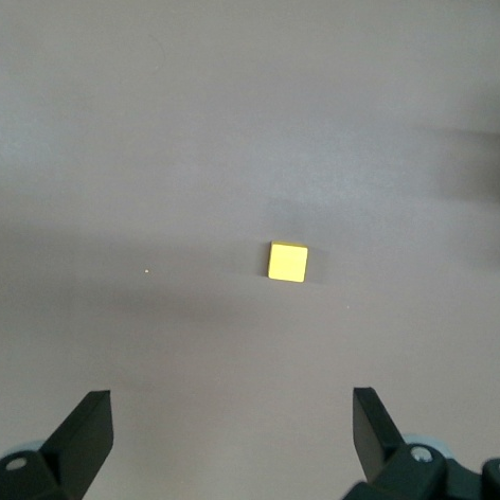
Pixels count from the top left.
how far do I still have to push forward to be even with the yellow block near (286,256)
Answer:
Roughly 0.413 metres
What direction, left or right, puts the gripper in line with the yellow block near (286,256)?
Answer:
Right
